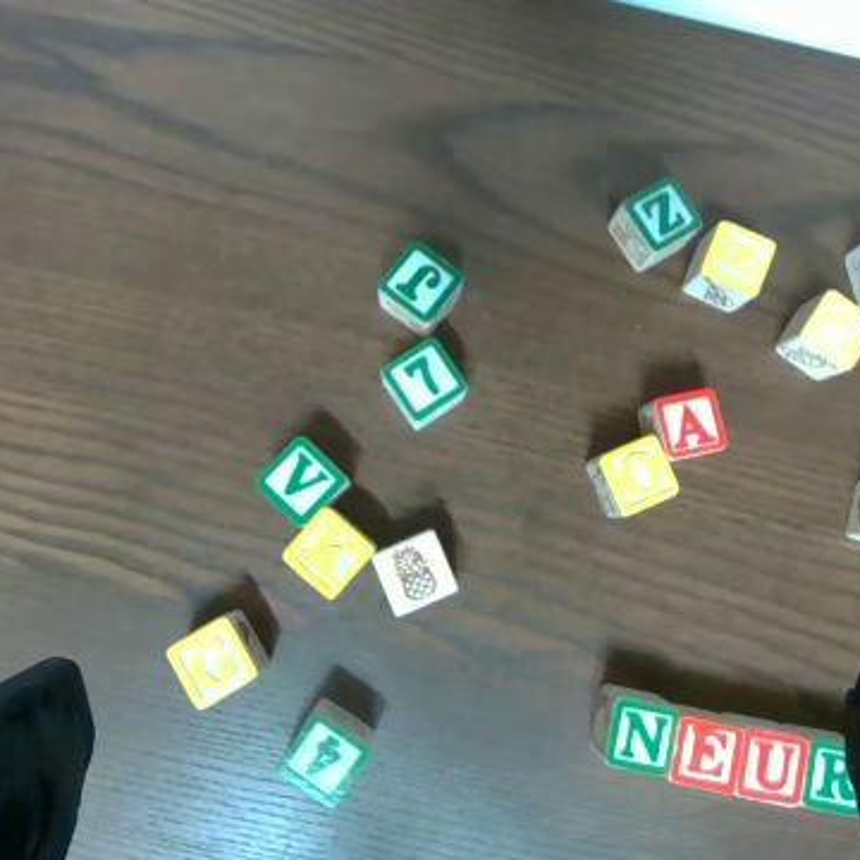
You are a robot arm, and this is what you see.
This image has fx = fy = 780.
The breadth of the yellow block located at x=328, y=550 is about 3.0 cm.
The range from the camera to the yellow-edged block located at x=218, y=655 is 33.5 cm.
The yellow-edged block located at x=218, y=655 has a width of 3.6 cm.
